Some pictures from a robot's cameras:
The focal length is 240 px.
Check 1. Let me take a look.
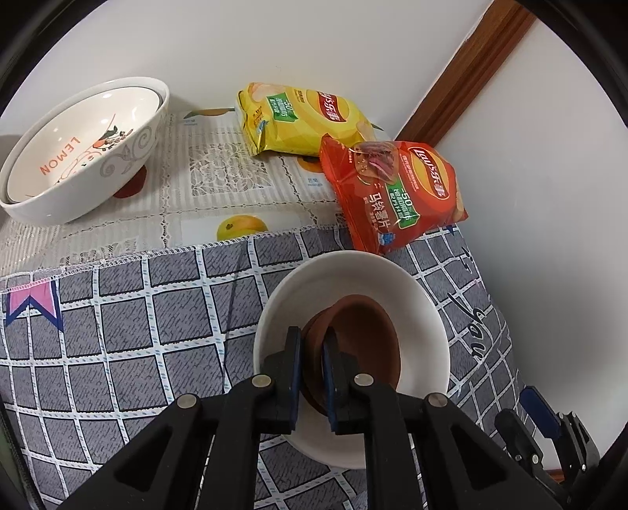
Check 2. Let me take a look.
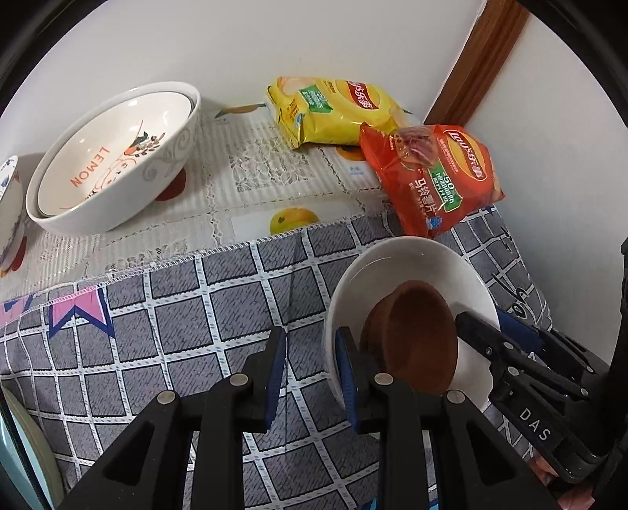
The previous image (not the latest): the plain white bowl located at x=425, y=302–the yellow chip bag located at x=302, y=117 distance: 8.2 inches.
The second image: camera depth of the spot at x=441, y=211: 6.9 inches.
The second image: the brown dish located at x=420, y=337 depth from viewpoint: 4.9 inches.
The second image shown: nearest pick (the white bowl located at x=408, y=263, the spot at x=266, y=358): The spot at x=266, y=358.
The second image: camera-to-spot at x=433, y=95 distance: 13.3 inches.
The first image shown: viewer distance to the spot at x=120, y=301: 5.0 inches.
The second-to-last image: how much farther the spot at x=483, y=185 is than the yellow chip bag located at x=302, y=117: 5.2 inches.
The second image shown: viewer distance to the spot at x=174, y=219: 6.9 inches.
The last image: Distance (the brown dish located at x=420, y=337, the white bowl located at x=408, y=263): 1.8 inches.
